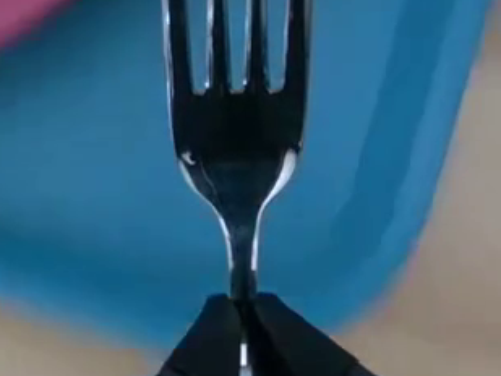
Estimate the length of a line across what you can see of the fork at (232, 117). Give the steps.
Real size ≈ 2.8 cm
Opposite edges: (171, 117), (304, 117)
Apparent size = 304 − 171 = 133 px
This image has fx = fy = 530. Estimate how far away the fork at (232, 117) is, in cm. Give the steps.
Distance = focal length × real size ÷ apparent size = 530 × 2.8 ÷ 133 = 11.2 cm
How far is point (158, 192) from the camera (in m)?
0.196
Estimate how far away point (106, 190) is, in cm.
19.9
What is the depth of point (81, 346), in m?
0.205
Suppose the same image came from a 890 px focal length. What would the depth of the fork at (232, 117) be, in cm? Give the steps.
Distance = focal length × real size ÷ apparent size = 890 × 2.8 ÷ 133 = 18.7 cm
